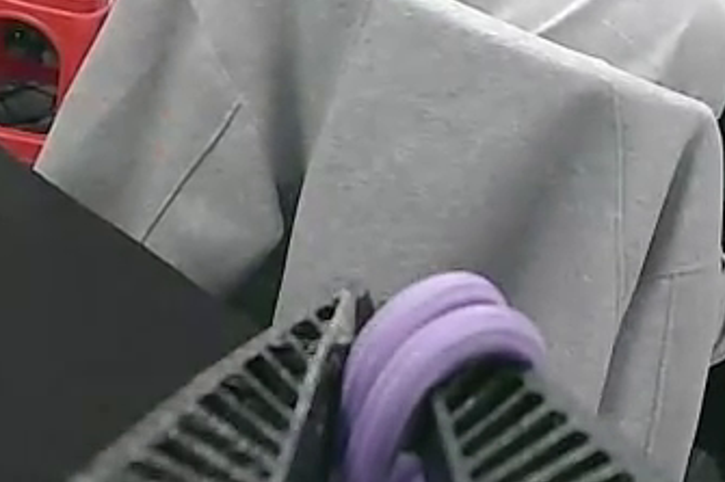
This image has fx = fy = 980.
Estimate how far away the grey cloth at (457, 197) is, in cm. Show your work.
Actual span ≈ 59.0 cm
Edges: (102, 32), (722, 321)
Apparent span = √((722 − 102)² + (321 − 32)²) = 684 px
Distance from the camera = focal length × actual span ÷ apparent span = 980 × 59.0 ÷ 684 = 84.5 cm
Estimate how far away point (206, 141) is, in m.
0.88
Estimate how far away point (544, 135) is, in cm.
76.7
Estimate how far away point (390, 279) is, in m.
0.83
